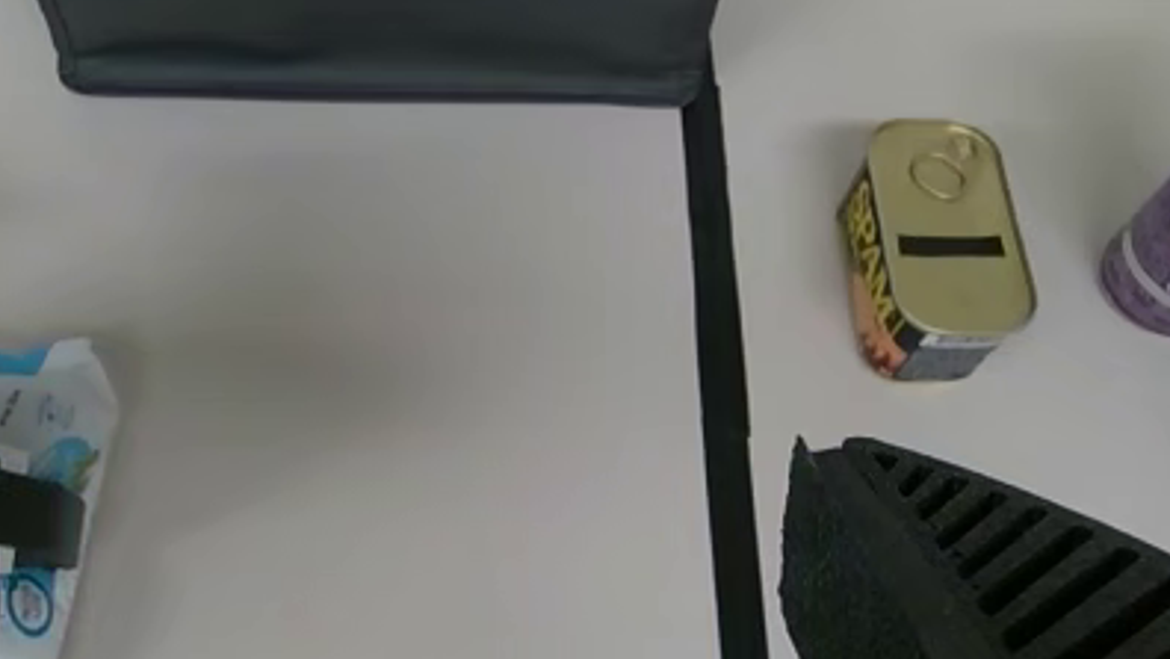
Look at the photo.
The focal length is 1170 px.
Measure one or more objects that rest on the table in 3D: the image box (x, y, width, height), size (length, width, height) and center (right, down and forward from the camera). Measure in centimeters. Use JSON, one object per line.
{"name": "gold tin can", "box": [839, 121, 198, 260], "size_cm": [10.4, 6.5, 4.2], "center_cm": [13.9, -2.9, 50.0]}

